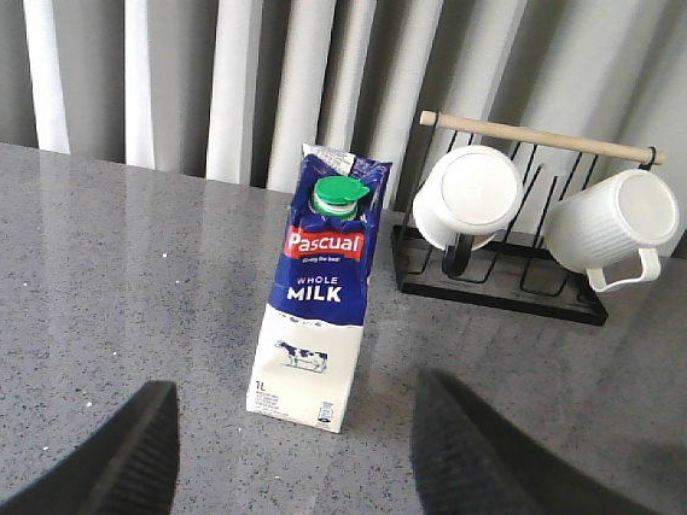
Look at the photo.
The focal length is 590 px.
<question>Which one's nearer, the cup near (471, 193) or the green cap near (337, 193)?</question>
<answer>The green cap</answer>
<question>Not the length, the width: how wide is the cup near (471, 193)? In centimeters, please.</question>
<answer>8.3 centimeters</answer>
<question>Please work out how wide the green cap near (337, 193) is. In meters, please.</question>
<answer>0.028 meters</answer>
